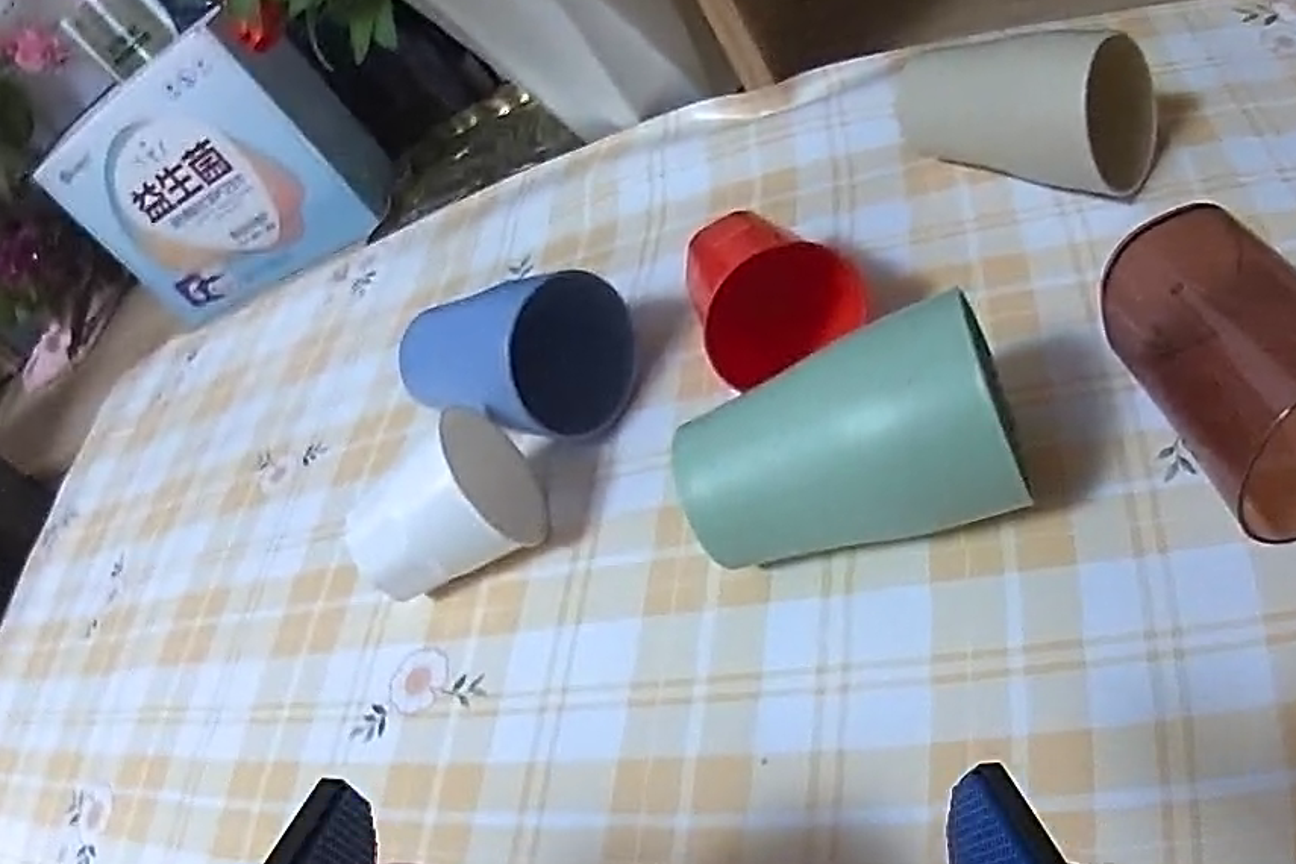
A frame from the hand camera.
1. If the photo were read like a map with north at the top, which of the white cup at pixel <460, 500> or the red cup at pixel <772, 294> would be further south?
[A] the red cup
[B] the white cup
B
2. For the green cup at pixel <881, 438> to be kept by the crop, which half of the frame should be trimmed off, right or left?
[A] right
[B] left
B
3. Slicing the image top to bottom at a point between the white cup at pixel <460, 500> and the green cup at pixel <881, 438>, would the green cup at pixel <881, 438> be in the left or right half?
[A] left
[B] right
B
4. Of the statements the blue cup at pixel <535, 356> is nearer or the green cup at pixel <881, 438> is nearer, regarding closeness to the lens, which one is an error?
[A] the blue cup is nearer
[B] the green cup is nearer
A
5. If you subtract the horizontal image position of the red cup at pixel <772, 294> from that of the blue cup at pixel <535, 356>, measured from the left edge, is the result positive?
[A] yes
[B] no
B
